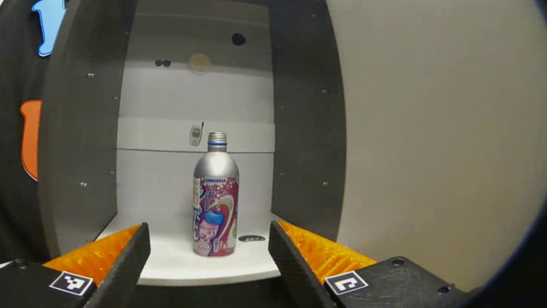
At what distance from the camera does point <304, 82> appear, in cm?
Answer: 40.6 cm
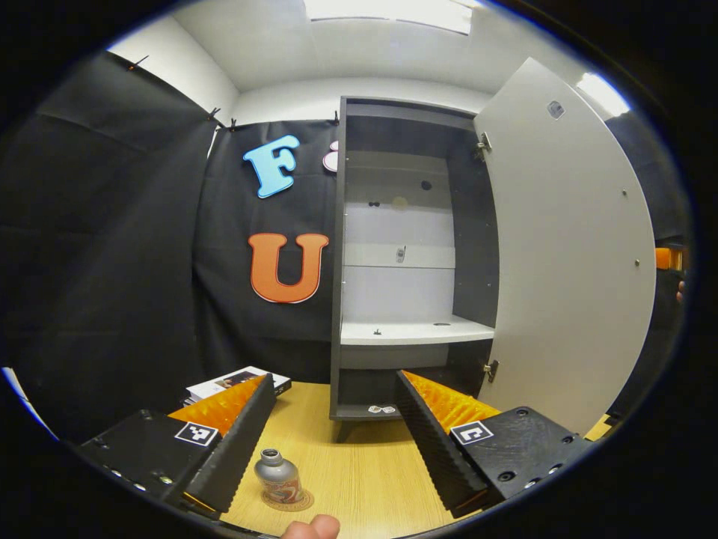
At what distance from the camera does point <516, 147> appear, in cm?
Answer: 34.2 cm
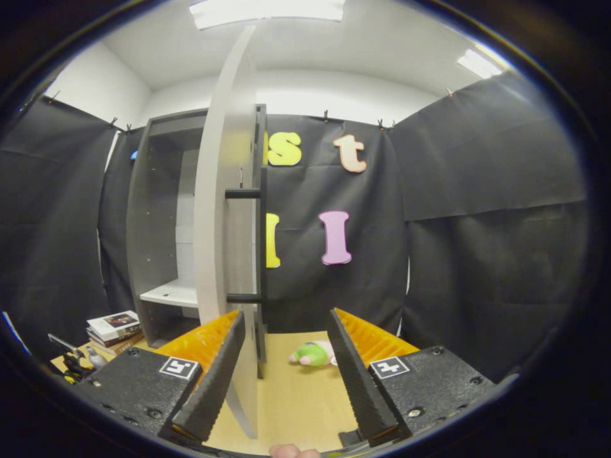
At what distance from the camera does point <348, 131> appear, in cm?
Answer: 114.7 cm
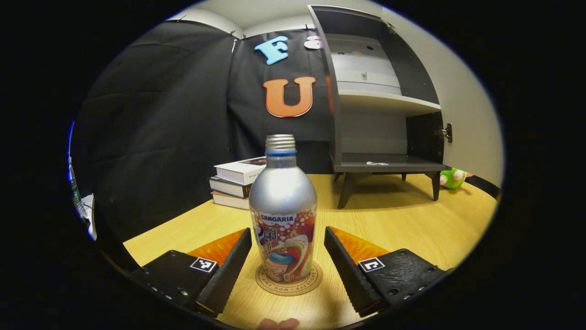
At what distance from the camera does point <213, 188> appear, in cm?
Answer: 39.7 cm
